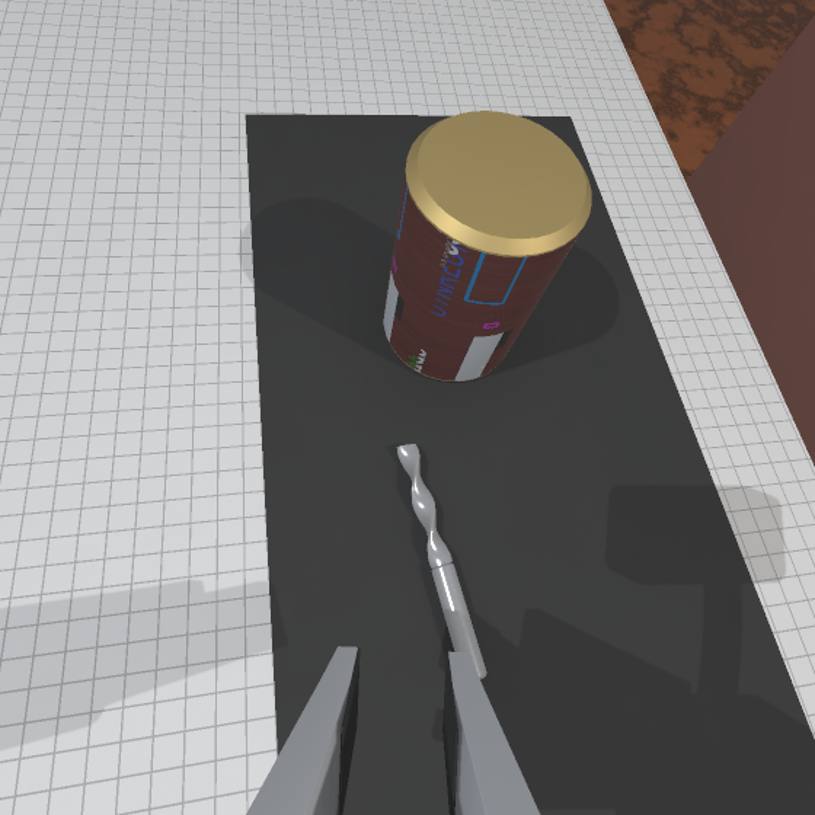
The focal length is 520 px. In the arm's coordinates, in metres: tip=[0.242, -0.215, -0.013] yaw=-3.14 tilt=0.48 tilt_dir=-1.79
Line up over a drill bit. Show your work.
Drill bit: at (441, 563)
Going straight down, the gripper lands at: (380, 672)
Offset right in the image ≈ 0.024 m
Offset up in the image ≈ 0.045 m
Image right, in the arm's axes = (cos(yaw), sin(yaw)) = (cos(-3.14), sin(-3.14)) = (-1.000, -0.002)
Image up, in the arm's axes = (-sin(yaw), cos(yaw)) = (0.002, -1.000)
Move = offset right * image right + offset up * image up = 0.024 * (-1.000, -0.002) + 0.045 * (0.002, -1.000) = (-0.024, -0.045) m
Target = tip + move = (0.242, -0.215) + (-0.024, -0.045) = (0.218, -0.260) m
Distance to move = sqrt((-0.024)^2 + (-0.045)^2) = 0.051 m
Already lined up (within 0.02 m)? 0.051 >= 0.02, so no
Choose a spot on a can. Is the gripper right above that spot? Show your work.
Can: at (479, 239)
Going straight down, the gripper lands at: (380, 672)
Offset right in the image ≈ 0.017 m
Offset up in the image ≈ 0.144 m
Image right, in the arm's axes = (cos(yaw), sin(yaw)) = (cos(-3.14), sin(-3.14)) = (-1.000, -0.002)
Image up, in the arm's axes = (-sin(yaw), cos(yaw)) = (0.002, -1.000)
Move = offset right * image right + offset up * image up = 0.017 * (-1.000, -0.002) + 0.144 * (0.002, -1.000) = (-0.017, -0.144) m
Target = tip + move = (0.242, -0.215) + (-0.017, -0.144) = (0.225, -0.359) m
Distance to move = sqrt((-0.017)^2 + (-0.144)^2) = 0.145 m
Lined up (within 0.02 m)? 0.145 >= 0.02, so no
